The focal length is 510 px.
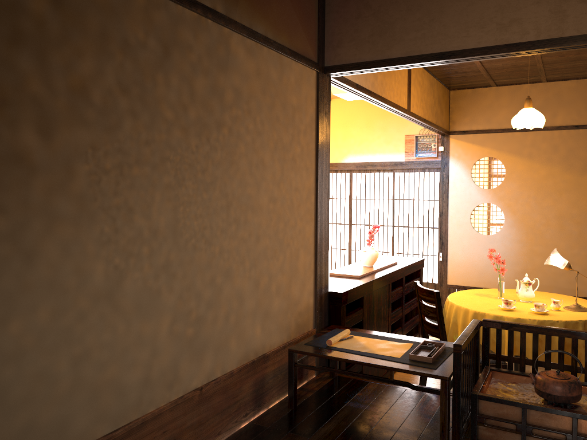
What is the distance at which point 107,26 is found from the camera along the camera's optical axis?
1.83m

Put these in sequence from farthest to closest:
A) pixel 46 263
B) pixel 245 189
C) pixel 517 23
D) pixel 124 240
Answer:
pixel 517 23
pixel 245 189
pixel 124 240
pixel 46 263

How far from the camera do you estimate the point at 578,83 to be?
6.05 meters

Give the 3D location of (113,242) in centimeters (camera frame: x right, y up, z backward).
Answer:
(-66, -14, -188)

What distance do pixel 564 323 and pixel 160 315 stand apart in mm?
3191

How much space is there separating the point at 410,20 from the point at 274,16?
864 millimetres

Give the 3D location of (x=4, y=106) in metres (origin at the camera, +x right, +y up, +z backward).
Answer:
(-0.86, 0.29, -1.51)

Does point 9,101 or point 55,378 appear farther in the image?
point 55,378

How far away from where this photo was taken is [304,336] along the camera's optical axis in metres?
3.21

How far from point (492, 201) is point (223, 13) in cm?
510

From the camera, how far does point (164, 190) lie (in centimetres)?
210

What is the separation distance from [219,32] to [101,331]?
144 centimetres

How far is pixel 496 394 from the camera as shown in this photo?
243 cm

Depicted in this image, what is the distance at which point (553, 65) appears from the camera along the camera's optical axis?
17.8 feet

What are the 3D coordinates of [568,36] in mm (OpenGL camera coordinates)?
(1454, 891, -2689)

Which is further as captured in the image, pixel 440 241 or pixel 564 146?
pixel 440 241

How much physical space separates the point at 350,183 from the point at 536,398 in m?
5.32

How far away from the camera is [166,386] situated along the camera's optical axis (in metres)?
2.14

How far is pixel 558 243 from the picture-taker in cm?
618

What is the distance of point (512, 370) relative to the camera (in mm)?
2816

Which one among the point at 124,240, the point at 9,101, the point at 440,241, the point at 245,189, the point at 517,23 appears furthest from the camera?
the point at 440,241

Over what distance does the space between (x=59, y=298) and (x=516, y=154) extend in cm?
599

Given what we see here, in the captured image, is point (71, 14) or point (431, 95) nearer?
point (71, 14)
